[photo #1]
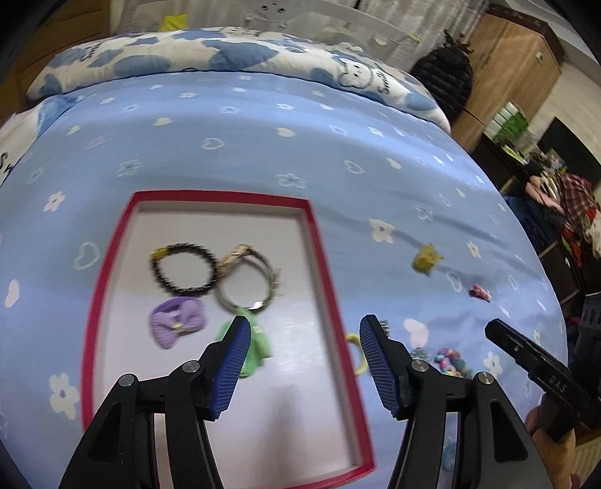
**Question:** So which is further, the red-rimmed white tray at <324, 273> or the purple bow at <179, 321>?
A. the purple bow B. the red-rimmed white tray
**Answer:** B

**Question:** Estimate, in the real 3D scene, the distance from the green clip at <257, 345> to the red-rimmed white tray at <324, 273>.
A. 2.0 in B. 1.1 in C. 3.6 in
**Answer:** C

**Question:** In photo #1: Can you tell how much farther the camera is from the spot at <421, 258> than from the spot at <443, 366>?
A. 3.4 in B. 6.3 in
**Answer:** A

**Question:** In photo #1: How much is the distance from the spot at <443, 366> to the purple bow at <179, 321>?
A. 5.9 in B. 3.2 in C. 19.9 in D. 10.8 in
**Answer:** D

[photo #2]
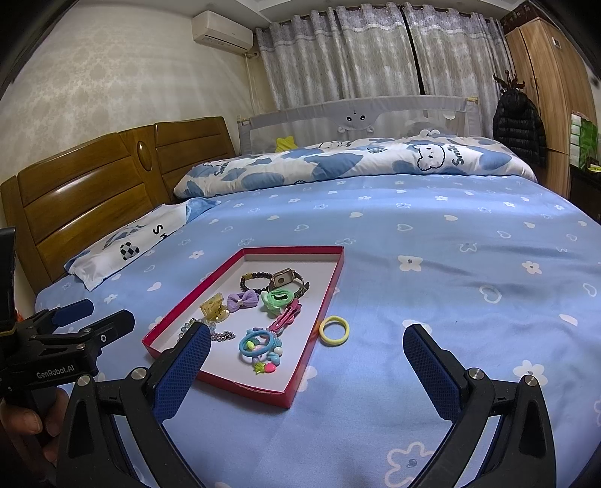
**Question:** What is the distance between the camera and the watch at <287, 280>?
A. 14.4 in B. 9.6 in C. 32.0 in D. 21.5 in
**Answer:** A

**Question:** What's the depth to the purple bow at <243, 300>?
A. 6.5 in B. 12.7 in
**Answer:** B

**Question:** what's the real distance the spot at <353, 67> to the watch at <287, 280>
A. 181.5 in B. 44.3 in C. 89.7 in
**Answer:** C

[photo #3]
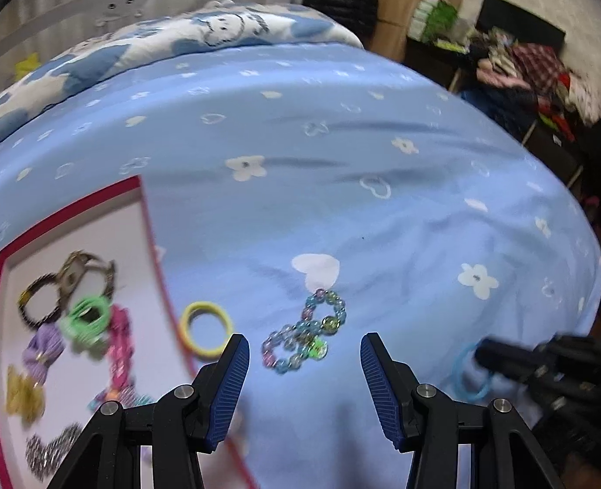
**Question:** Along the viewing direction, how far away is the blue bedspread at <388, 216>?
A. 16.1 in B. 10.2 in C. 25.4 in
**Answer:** B

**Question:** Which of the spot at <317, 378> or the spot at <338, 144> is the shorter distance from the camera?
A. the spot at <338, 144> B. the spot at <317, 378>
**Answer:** B

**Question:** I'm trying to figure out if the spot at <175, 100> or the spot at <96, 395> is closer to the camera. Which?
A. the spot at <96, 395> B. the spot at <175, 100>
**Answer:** A

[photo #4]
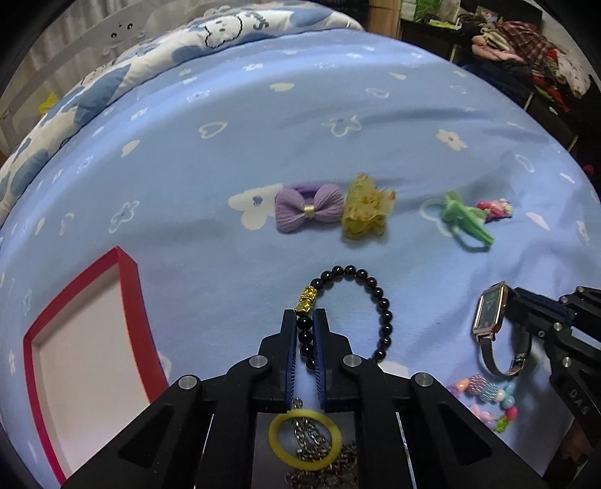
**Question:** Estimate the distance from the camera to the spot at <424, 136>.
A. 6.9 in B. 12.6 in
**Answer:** A

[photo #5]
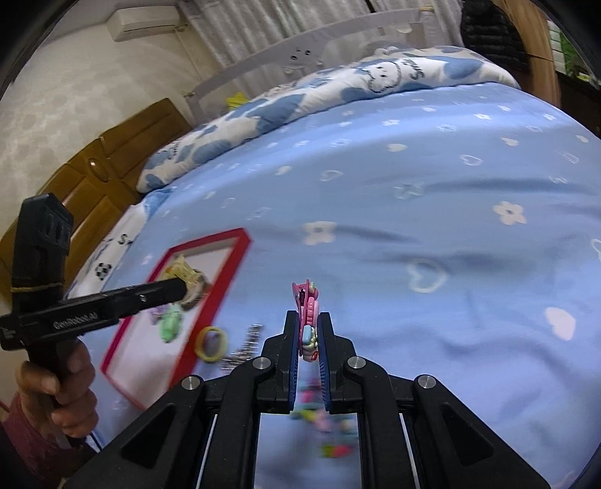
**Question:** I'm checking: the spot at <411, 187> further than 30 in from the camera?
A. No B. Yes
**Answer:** A

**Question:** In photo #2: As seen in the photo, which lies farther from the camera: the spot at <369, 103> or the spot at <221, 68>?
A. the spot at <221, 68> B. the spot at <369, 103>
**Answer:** A

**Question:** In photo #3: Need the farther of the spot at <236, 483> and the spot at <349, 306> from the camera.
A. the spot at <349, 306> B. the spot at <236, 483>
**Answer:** A

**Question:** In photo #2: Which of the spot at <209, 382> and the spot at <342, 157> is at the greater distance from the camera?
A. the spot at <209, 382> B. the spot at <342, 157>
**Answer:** B

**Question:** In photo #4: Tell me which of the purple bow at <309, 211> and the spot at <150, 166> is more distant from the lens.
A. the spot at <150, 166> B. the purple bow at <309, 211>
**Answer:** A

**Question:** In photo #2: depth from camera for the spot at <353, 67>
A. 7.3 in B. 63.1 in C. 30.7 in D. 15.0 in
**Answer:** B

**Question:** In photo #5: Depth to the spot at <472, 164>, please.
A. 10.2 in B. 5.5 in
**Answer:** A

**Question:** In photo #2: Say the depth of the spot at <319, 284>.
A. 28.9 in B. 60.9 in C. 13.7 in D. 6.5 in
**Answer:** C

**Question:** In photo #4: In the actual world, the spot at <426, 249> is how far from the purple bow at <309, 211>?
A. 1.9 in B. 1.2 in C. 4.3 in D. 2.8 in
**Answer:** D

